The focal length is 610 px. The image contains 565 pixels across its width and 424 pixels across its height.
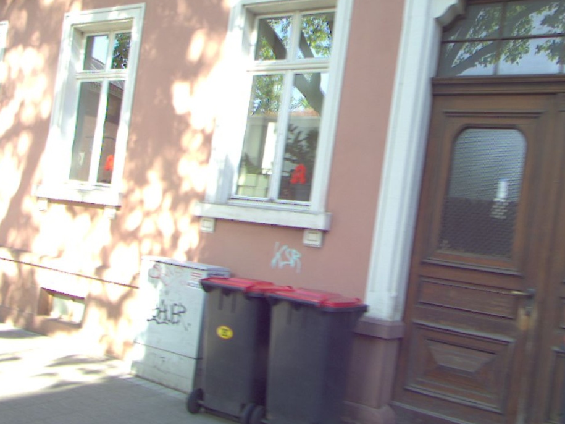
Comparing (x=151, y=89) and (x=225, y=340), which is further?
(x=151, y=89)

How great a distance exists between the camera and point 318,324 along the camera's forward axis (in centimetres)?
413

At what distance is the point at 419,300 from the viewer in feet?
16.0

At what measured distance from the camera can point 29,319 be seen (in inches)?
279

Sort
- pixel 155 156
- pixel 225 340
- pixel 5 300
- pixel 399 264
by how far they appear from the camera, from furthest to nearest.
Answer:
pixel 5 300, pixel 155 156, pixel 399 264, pixel 225 340

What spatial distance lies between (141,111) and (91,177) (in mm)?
1531

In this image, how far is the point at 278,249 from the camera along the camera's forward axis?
5.43 metres

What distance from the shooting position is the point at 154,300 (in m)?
5.58

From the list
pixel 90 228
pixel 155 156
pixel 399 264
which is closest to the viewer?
pixel 399 264

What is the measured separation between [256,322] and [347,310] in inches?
26.7

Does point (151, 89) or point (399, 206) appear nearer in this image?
point (399, 206)

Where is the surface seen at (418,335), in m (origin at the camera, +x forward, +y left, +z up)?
(4.80, -1.10, -0.96)

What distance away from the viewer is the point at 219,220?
229 inches

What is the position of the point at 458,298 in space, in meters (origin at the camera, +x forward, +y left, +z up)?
(4.69, -1.38, -0.65)

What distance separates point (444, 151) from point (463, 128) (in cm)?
22

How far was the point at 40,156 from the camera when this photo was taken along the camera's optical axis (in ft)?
24.6

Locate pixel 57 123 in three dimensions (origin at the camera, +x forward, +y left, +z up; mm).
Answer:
(7346, 2627, 975)

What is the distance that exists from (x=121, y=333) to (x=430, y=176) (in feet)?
11.5

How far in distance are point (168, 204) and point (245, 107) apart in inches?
47.7

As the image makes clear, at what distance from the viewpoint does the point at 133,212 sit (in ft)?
21.3

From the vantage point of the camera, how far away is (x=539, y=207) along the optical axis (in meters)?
4.44

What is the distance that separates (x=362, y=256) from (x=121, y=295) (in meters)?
2.74

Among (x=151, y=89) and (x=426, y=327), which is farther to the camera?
(x=151, y=89)
